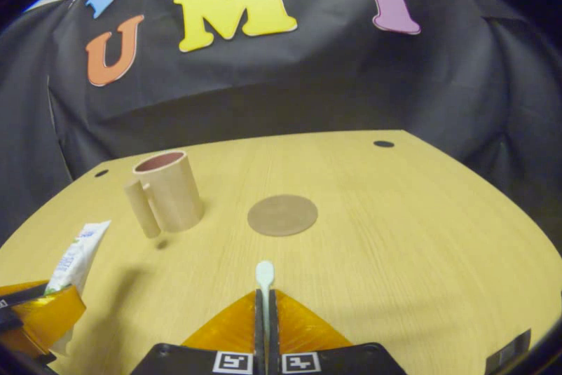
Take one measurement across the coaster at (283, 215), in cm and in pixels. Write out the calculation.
Physical size ≈ 9.5 cm
Edges: (247, 215), (317, 215)
Size in the image = 317 − 247 = 70 px
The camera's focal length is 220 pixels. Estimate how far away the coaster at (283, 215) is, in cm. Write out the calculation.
Depth = focal length × physical size ÷ size in the image = 220 × 9.5 ÷ 70 = 29.9 cm
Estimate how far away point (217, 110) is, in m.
0.610
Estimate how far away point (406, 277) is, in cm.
18.0
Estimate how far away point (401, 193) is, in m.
0.314
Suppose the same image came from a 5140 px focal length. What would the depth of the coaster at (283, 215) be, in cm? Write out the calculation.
Depth = focal length × physical size ÷ size in the image = 5140 × 9.5 ÷ 70 = 697.6 cm
